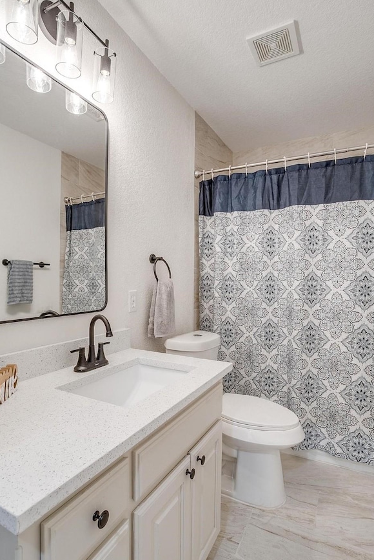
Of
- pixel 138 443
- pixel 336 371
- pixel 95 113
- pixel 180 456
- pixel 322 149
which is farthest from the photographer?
pixel 322 149

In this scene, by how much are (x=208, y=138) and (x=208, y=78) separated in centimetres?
57

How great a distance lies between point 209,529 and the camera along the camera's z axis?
48.6 inches

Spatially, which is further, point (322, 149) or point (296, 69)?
point (322, 149)

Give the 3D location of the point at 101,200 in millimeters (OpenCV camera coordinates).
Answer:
(-378, -351, 1413)

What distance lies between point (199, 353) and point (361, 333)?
100 centimetres

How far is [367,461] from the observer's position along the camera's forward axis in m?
1.98

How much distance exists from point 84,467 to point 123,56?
5.86 ft

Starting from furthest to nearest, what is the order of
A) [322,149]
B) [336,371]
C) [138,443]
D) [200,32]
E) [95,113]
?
[322,149] > [336,371] > [200,32] > [95,113] > [138,443]

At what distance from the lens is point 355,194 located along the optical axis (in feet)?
6.50

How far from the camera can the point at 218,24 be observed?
1587 millimetres

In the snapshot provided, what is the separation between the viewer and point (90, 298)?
1358 millimetres

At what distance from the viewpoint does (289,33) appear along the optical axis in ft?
5.38

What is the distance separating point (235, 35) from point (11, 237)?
151 centimetres

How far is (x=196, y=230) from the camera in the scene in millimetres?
2377

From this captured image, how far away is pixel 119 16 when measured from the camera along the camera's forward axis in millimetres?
1524

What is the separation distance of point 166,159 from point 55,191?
95cm

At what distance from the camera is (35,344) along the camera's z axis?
3.73 ft

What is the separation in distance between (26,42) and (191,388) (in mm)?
1234

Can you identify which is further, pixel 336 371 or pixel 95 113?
pixel 336 371

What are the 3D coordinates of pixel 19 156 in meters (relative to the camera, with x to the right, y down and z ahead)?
(-0.56, -0.42, 1.07)

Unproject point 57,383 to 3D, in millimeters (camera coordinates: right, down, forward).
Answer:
(-429, 344, 1047)

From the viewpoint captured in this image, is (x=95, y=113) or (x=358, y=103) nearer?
(x=95, y=113)
